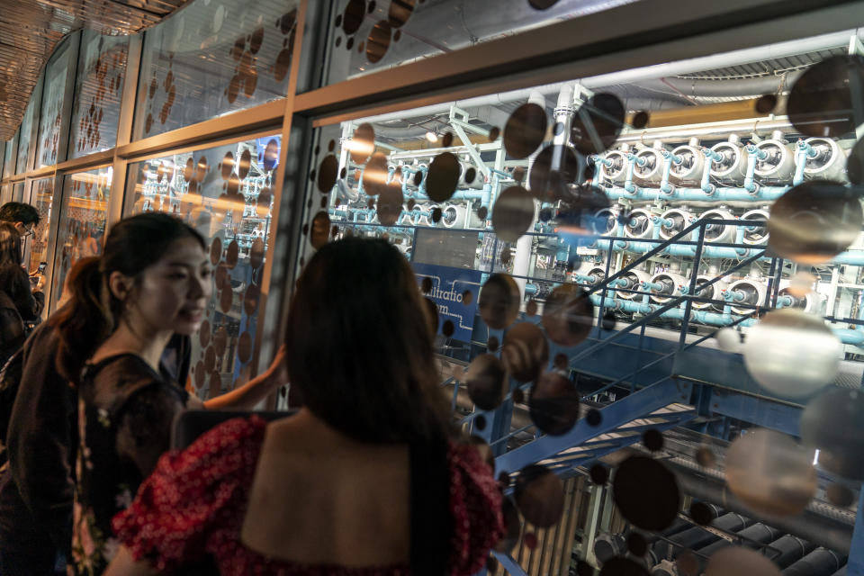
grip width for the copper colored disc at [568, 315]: 0.12 m
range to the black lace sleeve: 1.38 m
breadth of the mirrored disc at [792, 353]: 0.15 m
